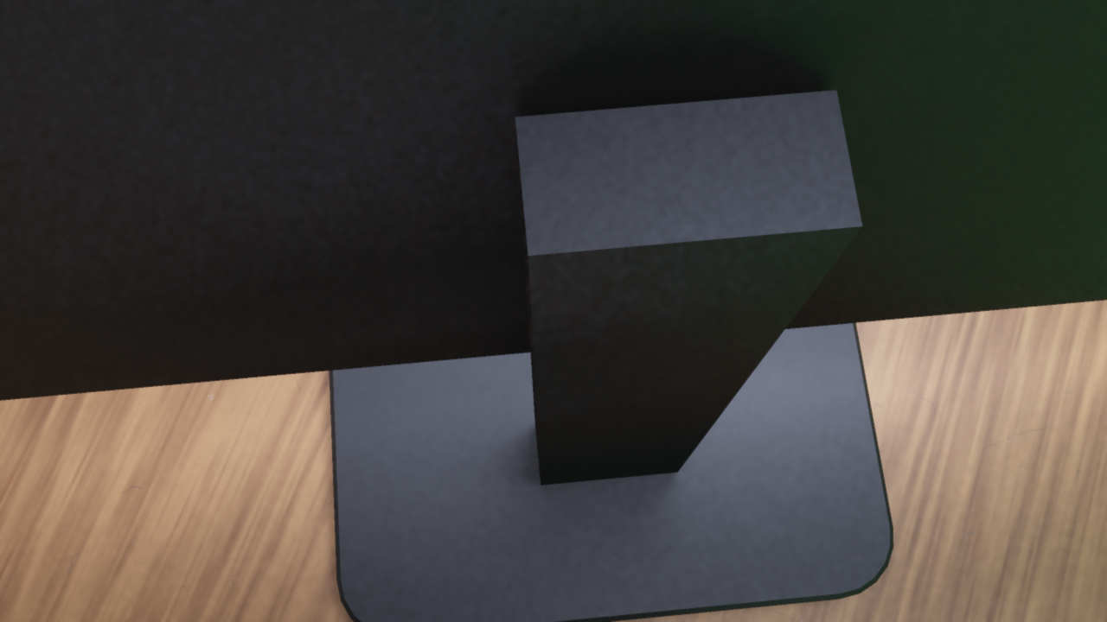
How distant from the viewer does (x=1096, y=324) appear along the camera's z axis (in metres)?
0.467

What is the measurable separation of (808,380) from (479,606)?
160mm

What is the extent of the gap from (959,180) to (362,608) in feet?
0.934

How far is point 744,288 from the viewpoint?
207mm

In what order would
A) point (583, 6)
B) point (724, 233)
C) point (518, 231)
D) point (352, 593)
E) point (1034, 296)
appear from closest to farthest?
point (583, 6) < point (724, 233) < point (518, 231) < point (1034, 296) < point (352, 593)

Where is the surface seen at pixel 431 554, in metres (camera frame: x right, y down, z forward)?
(-0.047, 0.095, 0.428)

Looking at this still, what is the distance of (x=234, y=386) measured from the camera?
45.8cm

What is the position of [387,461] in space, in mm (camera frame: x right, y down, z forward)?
(-67, 60, 439)

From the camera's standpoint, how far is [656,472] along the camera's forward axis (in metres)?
0.431

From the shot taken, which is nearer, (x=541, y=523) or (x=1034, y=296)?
(x=1034, y=296)

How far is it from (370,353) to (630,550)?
0.515 feet

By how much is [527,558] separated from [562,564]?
14mm

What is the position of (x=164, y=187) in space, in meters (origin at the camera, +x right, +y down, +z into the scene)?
(-0.072, -0.023, 0.202)

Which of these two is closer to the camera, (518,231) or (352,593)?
(518,231)

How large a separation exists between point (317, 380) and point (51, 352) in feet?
0.557

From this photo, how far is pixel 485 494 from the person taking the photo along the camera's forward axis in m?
0.435

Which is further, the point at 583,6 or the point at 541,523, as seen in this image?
the point at 541,523

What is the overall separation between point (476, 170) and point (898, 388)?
30.3cm

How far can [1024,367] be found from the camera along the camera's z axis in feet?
1.514

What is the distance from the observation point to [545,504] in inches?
17.10

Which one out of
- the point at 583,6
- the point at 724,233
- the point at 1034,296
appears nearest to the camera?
the point at 583,6

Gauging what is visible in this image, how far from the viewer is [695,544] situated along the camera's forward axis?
1.410ft

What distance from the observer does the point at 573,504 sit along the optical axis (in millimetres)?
434
